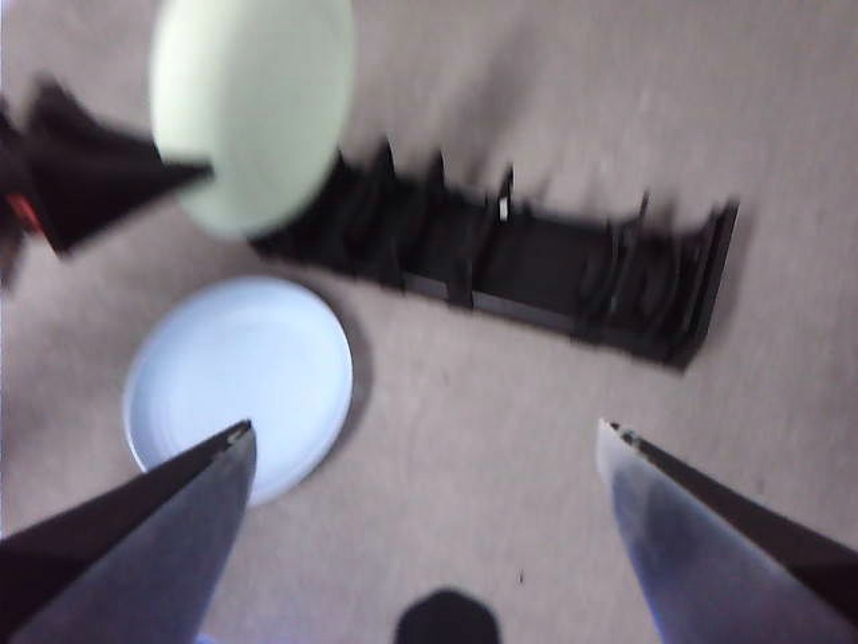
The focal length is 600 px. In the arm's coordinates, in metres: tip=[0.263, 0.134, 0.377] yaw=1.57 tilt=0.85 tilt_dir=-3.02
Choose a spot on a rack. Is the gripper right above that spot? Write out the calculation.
Rack: at (523, 269)
Spot straight below the gripper: (502, 571)
Offset right in the image: about 0.029 m
Offset up in the image: about 0.244 m
Image right, in the arm's axes = (cos(yaw), sin(yaw)) = (cos(1.57), sin(1.57)) = (0.001, 1.000)
Image up, in the arm's axes = (-sin(yaw), cos(yaw)) = (-1.000, 0.001)
Move = offset right * image right + offset up * image up = 0.029 * (0.001, 1.000) + 0.244 * (-1.000, 0.001) = (-0.244, 0.029) m
Target = tip + move = (0.263, 0.134) + (-0.244, 0.029) = (0.019, 0.163) m
Length of the move = sqrt((-0.244)^2 + 0.029^2) = 0.246 m
Lined up (within 0.02 m)? 0.246 >= 0.02, so no
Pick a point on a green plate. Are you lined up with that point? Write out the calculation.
Green plate: at (256, 109)
Spot straight below the gripper: (502, 571)
Offset right in the image: about -0.144 m
Offset up in the image: about 0.270 m
Image right, in the arm's axes = (cos(yaw), sin(yaw)) = (cos(1.57), sin(1.57)) = (0.001, 1.000)
Image up, in the arm's axes = (-sin(yaw), cos(yaw)) = (-1.000, 0.001)
Move = offset right * image right + offset up * image up = -0.144 * (0.001, 1.000) + 0.270 * (-1.000, 0.001) = (-0.270, -0.144) m
Target = tip + move = (0.263, 0.134) + (-0.270, -0.144) = (-0.007, -0.010) m
Length of the move = sqrt((-0.270)^2 + (-0.144)^2) = 0.306 m
Lined up (within 0.02 m)? 0.306 >= 0.02, so no
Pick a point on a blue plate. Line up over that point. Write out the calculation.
Blue plate: at (243, 383)
Spot straight below the gripper: (502, 571)
Offset right in the image: about -0.223 m
Offset up in the image: about 0.155 m
Image right, in the arm's axes = (cos(yaw), sin(yaw)) = (cos(1.57), sin(1.57)) = (0.001, 1.000)
Image up, in the arm's axes = (-sin(yaw), cos(yaw)) = (-1.000, 0.001)
Move = offset right * image right + offset up * image up = -0.223 * (0.001, 1.000) + 0.155 * (-1.000, 0.001) = (-0.155, -0.223) m
Target = tip + move = (0.263, 0.134) + (-0.155, -0.223) = (0.108, -0.089) m
Length of the move = sqrt((-0.155)^2 + (-0.223)^2) = 0.272 m
Lined up already (within 0.02 m)? 0.272 >= 0.02, so no
